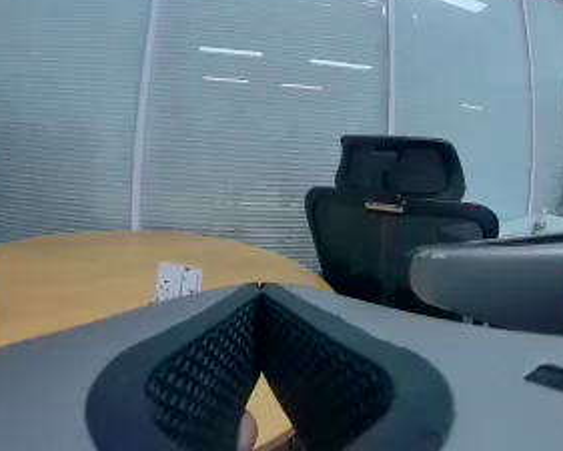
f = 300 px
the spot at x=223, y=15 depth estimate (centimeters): 104.5
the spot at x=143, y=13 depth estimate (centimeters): 97.2
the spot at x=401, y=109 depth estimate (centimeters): 133.4
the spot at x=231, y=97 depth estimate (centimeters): 115.3
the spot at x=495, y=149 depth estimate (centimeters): 155.3
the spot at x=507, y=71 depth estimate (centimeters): 145.7
